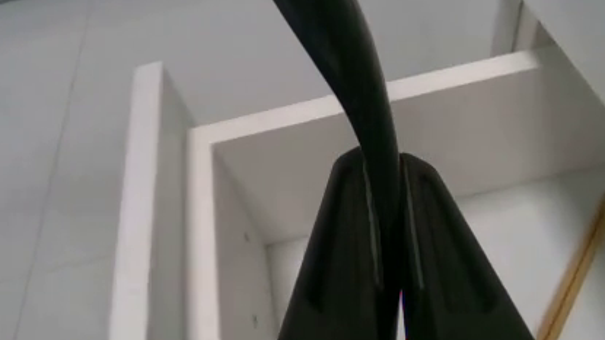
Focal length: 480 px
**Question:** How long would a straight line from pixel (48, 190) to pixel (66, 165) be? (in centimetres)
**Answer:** 5.7

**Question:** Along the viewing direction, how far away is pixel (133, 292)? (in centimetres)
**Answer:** 22.8

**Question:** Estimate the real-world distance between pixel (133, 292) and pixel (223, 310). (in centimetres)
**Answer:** 5.5

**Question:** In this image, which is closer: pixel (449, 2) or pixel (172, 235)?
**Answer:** pixel (172, 235)

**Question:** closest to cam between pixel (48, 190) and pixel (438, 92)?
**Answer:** pixel (438, 92)

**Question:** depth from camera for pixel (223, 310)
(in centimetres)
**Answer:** 26.6

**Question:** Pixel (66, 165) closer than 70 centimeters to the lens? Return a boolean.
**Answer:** false

